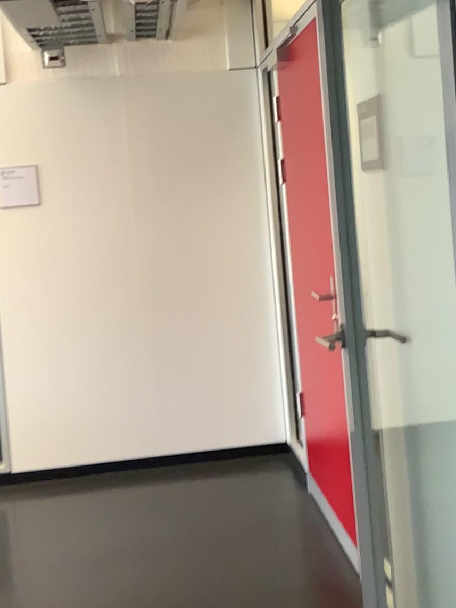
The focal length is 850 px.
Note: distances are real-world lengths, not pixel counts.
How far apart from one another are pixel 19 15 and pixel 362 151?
1.84 metres

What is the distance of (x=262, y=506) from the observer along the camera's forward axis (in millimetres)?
4087

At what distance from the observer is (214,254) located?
15.2 feet

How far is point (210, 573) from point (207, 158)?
218 centimetres

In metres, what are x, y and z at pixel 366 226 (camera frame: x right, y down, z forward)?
(0.41, -0.23, 2.50)

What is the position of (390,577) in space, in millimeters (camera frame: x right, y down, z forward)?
(466, 781, 2538)

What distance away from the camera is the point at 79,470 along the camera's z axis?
4675mm

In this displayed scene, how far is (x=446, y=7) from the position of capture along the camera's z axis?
146cm

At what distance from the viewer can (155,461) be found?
4723 millimetres

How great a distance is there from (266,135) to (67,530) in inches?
88.1

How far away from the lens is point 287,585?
3.24m

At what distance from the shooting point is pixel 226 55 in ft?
14.9

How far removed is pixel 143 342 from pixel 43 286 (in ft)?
2.01

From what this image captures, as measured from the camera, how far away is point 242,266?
467 cm

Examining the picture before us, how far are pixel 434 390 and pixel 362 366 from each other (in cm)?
31

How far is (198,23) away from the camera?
14.9 feet

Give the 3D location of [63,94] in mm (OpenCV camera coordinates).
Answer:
(-880, -1113, 4470)
